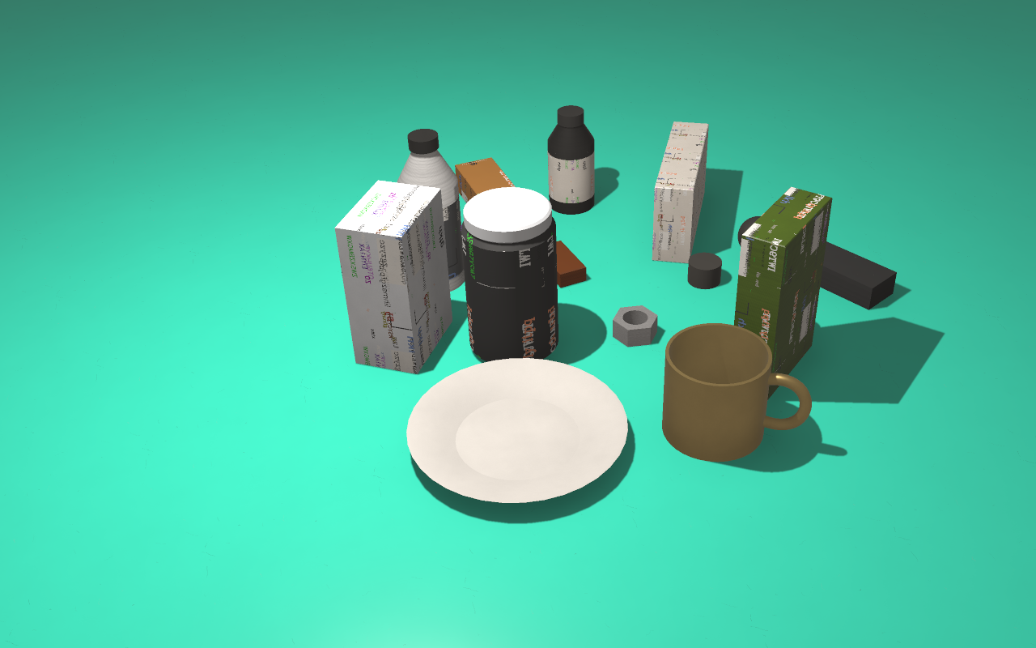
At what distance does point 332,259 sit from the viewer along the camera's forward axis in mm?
1228

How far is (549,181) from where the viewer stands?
4.207 ft

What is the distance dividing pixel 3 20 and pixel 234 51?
0.474m

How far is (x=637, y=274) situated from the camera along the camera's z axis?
117.8cm

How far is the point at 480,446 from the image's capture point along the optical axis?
959 millimetres

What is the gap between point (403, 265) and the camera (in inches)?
38.66

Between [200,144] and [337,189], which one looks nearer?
[337,189]

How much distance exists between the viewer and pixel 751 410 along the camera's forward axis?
91.4 cm

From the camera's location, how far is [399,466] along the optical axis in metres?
0.949

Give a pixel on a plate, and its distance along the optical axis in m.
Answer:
[517, 430], 0.975 m

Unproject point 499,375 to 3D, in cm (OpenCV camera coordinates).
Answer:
(-1.7, 4.7, 102.5)

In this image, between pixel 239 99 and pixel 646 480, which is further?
pixel 239 99

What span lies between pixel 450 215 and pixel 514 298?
15.9cm

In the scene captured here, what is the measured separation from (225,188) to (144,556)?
614mm

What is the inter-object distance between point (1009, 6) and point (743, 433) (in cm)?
120.1

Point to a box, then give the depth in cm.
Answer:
(396, 274), 99.1 cm

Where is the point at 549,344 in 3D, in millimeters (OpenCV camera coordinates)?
(30, 20, 1054)

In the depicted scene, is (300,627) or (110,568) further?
(110,568)

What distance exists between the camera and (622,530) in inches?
34.57
